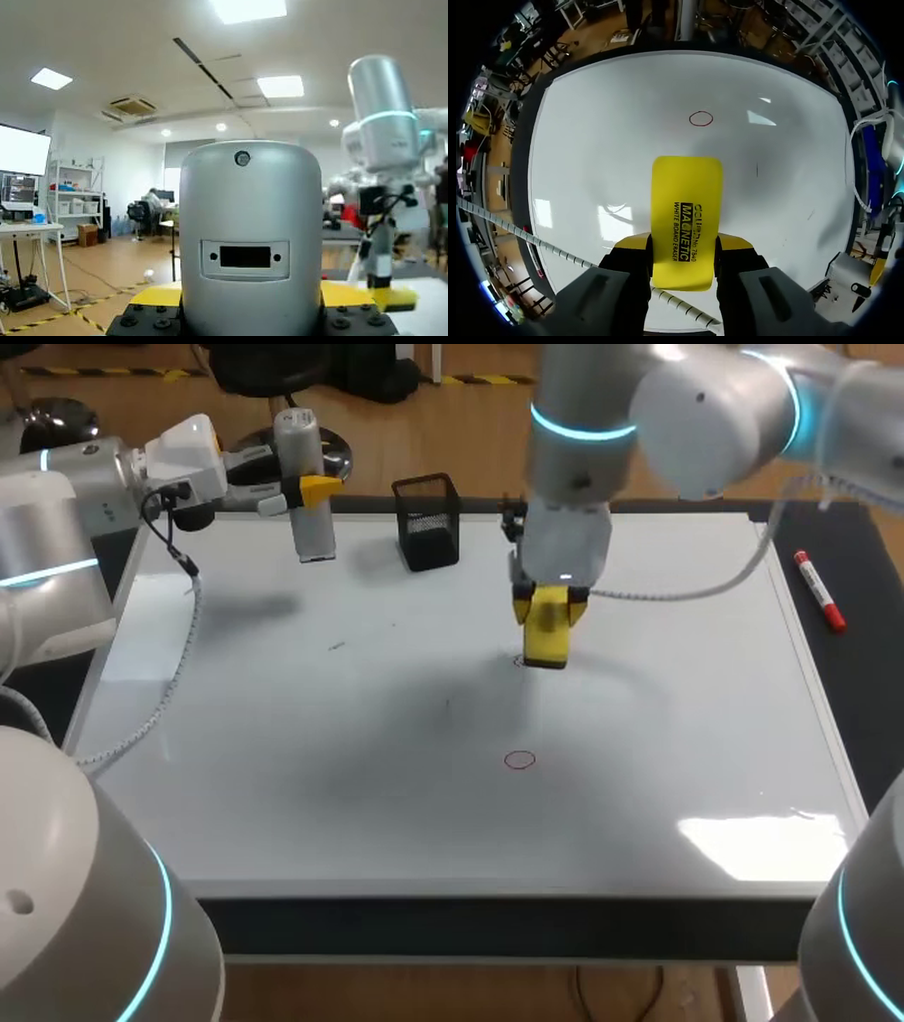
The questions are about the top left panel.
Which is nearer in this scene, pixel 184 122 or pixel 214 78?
pixel 214 78

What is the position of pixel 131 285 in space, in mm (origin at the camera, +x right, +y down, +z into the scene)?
(-1075, 1272, 2284)

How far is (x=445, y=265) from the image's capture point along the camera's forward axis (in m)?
1.649

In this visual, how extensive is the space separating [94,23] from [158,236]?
4538mm

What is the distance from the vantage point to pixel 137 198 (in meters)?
5.496

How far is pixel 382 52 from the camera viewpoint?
2.016 meters

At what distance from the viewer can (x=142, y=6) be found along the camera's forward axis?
5.593ft

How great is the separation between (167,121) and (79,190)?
223.4 centimetres

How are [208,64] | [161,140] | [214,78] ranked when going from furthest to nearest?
1. [161,140]
2. [214,78]
3. [208,64]

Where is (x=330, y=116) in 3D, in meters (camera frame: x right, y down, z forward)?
(1.933, -0.975, 4.024)

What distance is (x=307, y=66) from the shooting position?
266.9 cm

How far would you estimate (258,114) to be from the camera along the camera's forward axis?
167.10 inches

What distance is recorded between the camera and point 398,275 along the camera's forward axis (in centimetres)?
53.8

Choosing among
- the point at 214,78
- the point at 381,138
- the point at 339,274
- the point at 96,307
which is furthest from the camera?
the point at 214,78

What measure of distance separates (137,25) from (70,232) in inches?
146.80

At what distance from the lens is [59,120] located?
3857 mm

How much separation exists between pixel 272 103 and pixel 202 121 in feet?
4.761

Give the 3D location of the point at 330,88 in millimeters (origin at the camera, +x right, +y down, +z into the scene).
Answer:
(1557, -1211, 3152)

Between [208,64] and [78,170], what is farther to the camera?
[78,170]

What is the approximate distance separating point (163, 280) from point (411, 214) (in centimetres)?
280.0

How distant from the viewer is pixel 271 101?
384.4 centimetres

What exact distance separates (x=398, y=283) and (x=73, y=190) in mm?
4683

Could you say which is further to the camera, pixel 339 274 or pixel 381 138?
pixel 339 274
